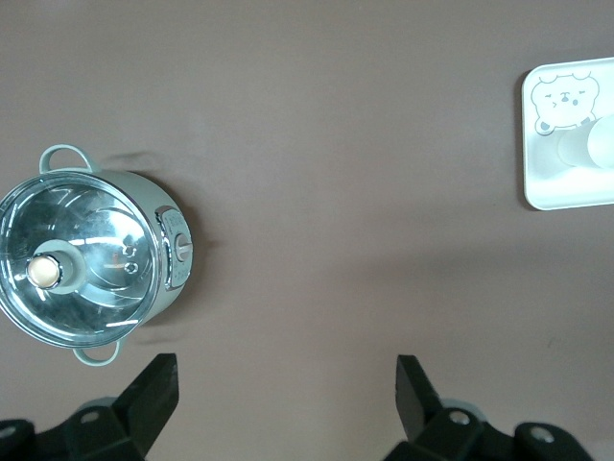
depth from camera for the tray at (565, 192)
(Unit: inches)
approx. 23.2 inches
Quick sanity check: the spot at pixel (356, 374) more than 16 inches out from the camera? Yes or no?
yes
Please compute the straight-line distance between the tray at (565, 192) and the spot at pixel (529, 233). (Unit: inches)
approx. 3.3 inches
Checking: how far is the spot at pixel (435, 251) from my camera right now? (Unit: inches)
approx. 24.1 inches
camera to the spot at pixel (226, 290) distance pls
(Unit: inches)
approx. 24.8 inches
From the camera's point of view, is the spot at pixel (529, 233) or the spot at pixel (56, 308) farther away?
the spot at pixel (529, 233)
What's the depth of the spot at pixel (216, 60) in this frame? (Unit: inches)
approx. 23.0 inches
Estimate the distance between the camera and the spot at pixel (445, 225). (Unit: inches)
approx. 23.8 inches
